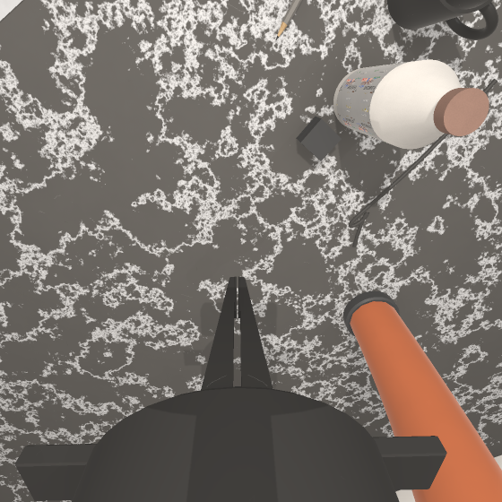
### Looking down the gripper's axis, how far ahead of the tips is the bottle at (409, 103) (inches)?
4.1 inches

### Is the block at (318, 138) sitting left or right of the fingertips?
right

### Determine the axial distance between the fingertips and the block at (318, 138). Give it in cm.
23.9 centimeters

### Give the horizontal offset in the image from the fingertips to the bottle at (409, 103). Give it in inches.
right: 5.3 inches

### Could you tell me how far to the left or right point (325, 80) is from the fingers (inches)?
right: 4.3 inches

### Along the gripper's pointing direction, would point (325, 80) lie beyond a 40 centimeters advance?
no

